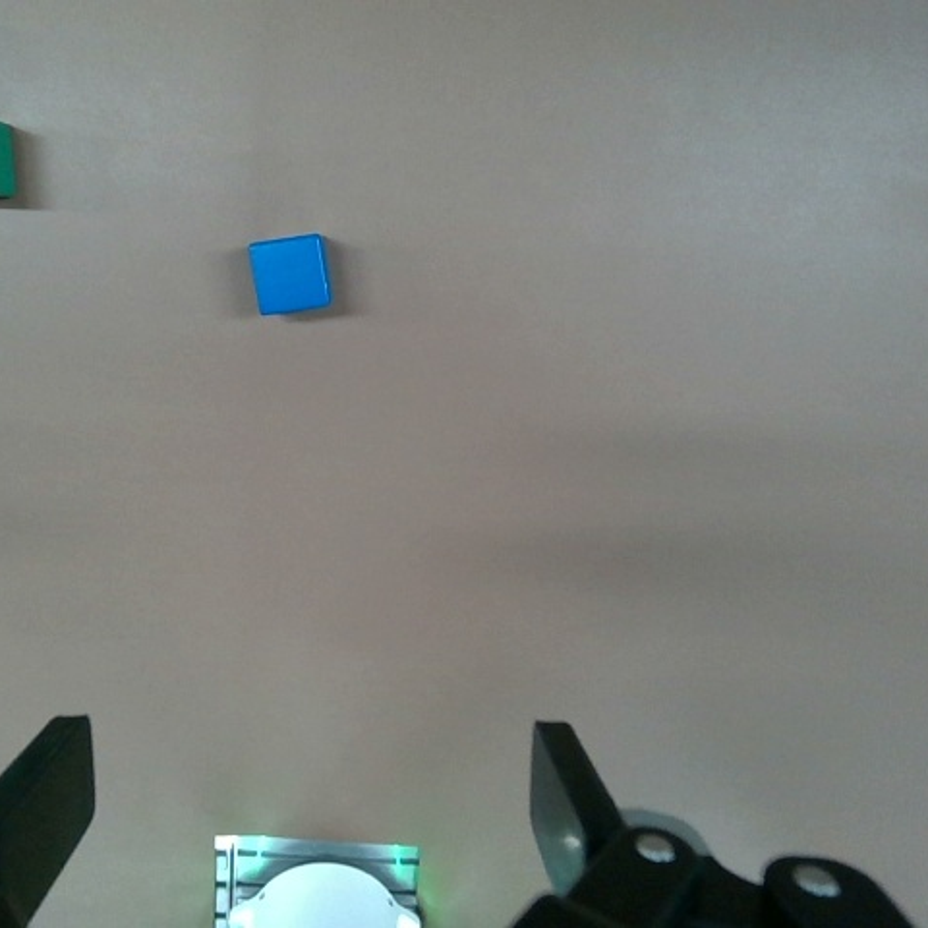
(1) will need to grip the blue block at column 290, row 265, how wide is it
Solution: I'd estimate 52 millimetres.
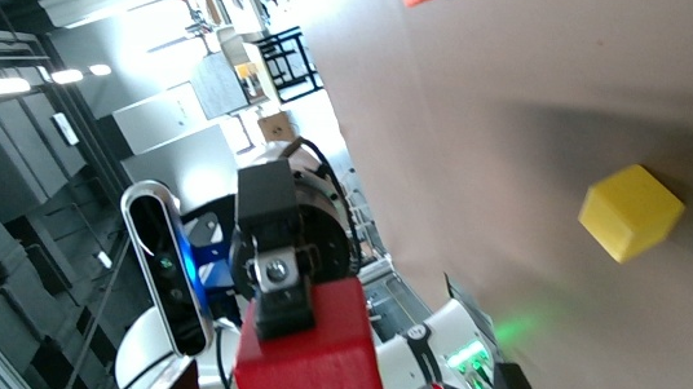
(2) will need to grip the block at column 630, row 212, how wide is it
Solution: I'd estimate 64 millimetres.
